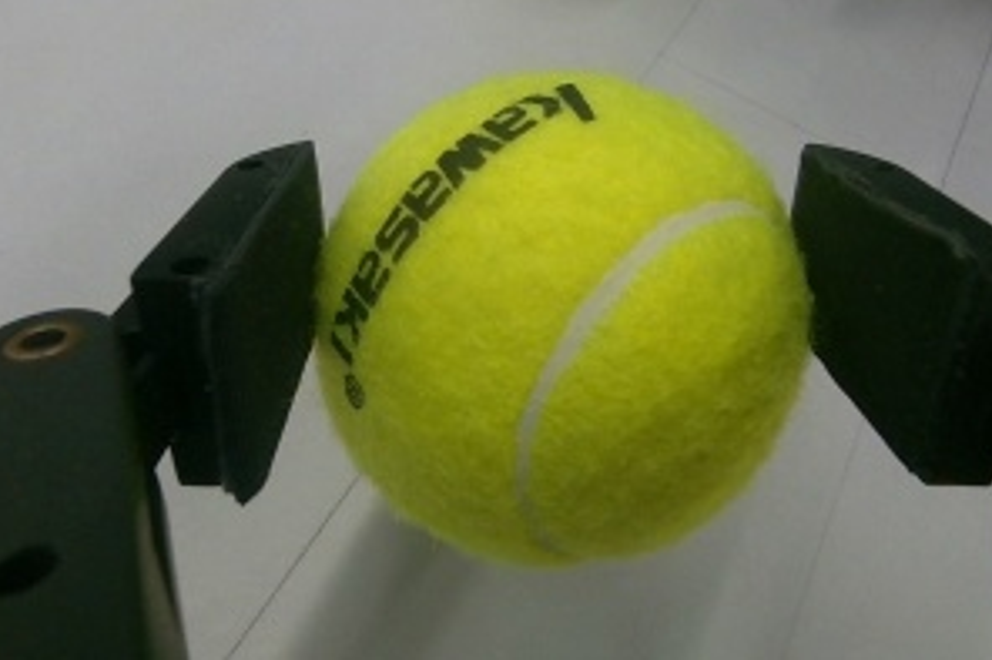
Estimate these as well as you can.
<question>How far off is the fuzzy yellow tennis ball from whoever took this picture? Use a full sentence.</question>
<answer>The depth of the fuzzy yellow tennis ball is 6.6 centimetres.</answer>
<question>Let me check the distance from the white tabletop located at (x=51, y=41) to the fuzzy yellow tennis ball located at (x=568, y=313). Use a full sentence.</question>
<answer>The distance separating the white tabletop and the fuzzy yellow tennis ball is roughly 20.3 centimetres.</answer>
<question>distance camera the white tabletop
Use a full sentence.</question>
<answer>The depth of the white tabletop is 20.3 centimetres.</answer>
